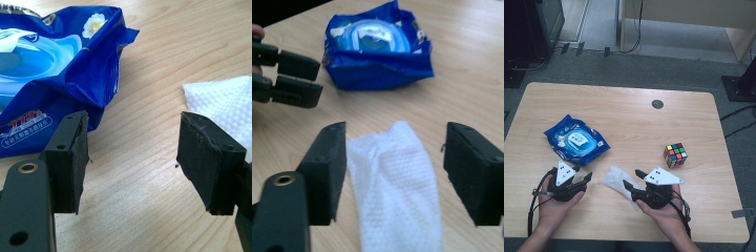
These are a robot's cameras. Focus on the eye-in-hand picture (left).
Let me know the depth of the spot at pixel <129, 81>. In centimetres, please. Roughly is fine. 19cm.
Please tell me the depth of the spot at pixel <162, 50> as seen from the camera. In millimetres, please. 222mm.
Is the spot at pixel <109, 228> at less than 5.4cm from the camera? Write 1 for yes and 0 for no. 0
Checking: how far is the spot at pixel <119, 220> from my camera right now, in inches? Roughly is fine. 5in.
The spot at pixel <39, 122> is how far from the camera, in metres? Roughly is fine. 0.13m.
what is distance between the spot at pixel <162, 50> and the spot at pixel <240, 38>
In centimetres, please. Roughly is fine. 9cm.
